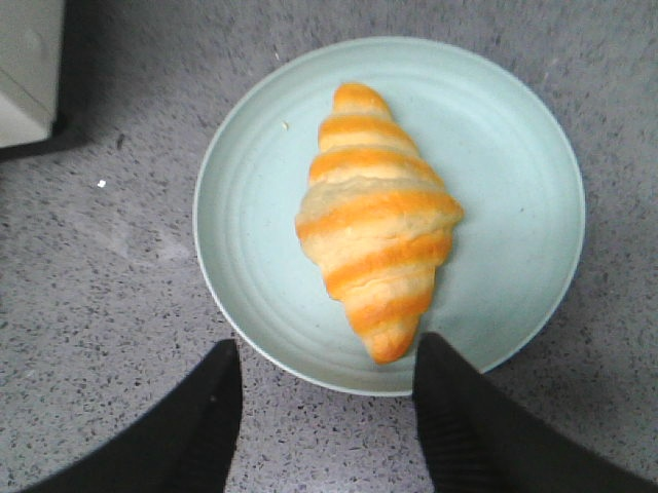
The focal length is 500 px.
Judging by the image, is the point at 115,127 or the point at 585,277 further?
the point at 115,127

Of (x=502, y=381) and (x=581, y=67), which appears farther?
(x=581, y=67)

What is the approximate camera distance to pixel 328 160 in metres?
0.257

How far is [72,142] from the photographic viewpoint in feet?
1.059

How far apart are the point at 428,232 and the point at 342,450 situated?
0.115m

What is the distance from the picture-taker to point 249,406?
0.260m

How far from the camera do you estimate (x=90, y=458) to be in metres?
0.070

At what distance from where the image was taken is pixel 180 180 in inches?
12.07

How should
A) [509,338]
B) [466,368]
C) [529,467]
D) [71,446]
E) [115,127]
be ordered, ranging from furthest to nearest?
[115,127]
[71,446]
[509,338]
[466,368]
[529,467]

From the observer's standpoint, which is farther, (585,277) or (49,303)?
(49,303)

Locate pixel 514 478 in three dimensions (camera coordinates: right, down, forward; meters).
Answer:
(0.022, 0.030, 0.062)

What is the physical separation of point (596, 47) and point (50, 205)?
0.346 meters

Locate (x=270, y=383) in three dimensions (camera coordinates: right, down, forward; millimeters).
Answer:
(-32, 77, 263)

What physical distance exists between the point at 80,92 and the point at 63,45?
1.78 inches

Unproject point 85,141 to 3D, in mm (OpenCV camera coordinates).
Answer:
(-157, -60, 322)

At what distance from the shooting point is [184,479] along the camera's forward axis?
7.3cm

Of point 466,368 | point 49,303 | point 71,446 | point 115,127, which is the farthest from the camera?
point 115,127

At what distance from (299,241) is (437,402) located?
190 millimetres

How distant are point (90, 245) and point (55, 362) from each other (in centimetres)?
6.7

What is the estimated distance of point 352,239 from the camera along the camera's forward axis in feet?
0.786

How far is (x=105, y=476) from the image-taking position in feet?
0.212

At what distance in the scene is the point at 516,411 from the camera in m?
0.081

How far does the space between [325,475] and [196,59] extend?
265mm
